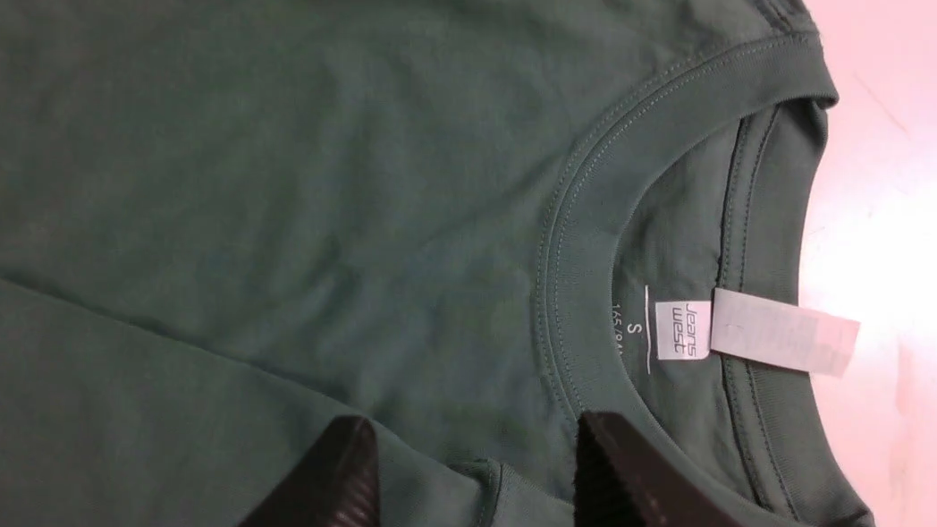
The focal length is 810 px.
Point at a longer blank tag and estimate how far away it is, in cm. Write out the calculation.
Location: (768, 331)
Edge pixels: (712, 318), (852, 351)
Size in pixels = sqrt((852 - 712)**2 + (351 - 318)**2) = 144 px
Physical size ~ 5.3 cm
Depth = focal length * physical size / size in pixels = 810 * 5.3 / 144 = 29.8 cm
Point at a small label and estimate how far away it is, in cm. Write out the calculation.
Location: (680, 316)
Edge pixels: (683, 301), (683, 360)
Size in pixels = 360 - 301 = 59 px
Physical size ~ 2.0 cm
Depth = focal length * physical size / size in pixels = 810 * 2.0 / 59 = 27.5 cm
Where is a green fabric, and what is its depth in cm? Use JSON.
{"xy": [271, 157], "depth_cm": 27.8}
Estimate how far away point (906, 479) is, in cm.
28.6
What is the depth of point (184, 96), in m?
0.278
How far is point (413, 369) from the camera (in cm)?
27.4
